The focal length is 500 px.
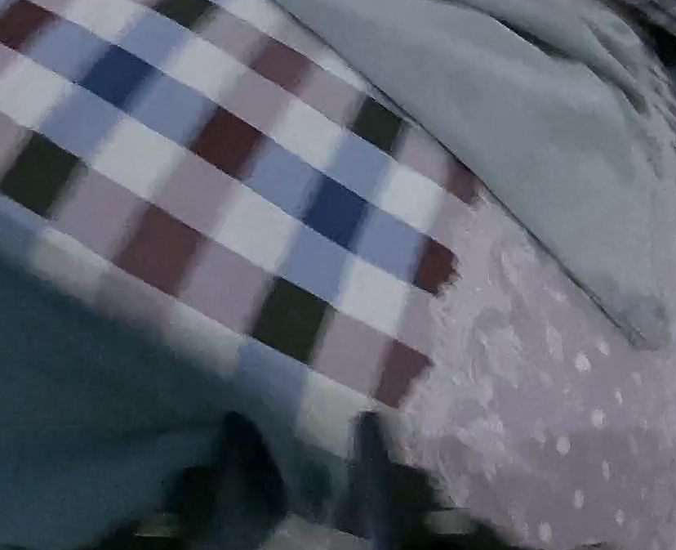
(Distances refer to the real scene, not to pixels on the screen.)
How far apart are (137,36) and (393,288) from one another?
0.485 feet

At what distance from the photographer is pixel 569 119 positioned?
0.272 metres

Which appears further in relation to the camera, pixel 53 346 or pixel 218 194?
pixel 218 194

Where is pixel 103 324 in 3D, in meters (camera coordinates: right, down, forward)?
(-0.071, 0.015, 0.140)

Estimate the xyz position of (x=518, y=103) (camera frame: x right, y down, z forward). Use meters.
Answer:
(0.101, -0.095, 0.254)

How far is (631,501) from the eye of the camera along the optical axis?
0.225 m

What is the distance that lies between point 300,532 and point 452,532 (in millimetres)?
85

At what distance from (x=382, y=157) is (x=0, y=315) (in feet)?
0.537

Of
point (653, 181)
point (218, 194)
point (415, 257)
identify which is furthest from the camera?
point (653, 181)

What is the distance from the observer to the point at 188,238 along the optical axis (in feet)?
0.550

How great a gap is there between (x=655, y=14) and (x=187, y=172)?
0.654 metres

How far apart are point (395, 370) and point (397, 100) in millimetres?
126

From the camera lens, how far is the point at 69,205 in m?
0.150

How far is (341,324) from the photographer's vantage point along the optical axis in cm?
18.3

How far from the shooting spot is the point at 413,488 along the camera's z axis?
0.091 meters

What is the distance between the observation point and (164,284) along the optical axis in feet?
0.521

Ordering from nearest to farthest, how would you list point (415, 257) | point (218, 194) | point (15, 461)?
point (15, 461) → point (218, 194) → point (415, 257)

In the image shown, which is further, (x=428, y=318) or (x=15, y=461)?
(x=428, y=318)

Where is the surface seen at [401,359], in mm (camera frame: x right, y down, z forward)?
(24, 32, 189)

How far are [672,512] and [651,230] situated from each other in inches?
7.35

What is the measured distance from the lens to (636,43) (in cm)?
36.7

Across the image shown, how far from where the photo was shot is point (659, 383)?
0.271 metres

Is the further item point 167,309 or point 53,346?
point 167,309
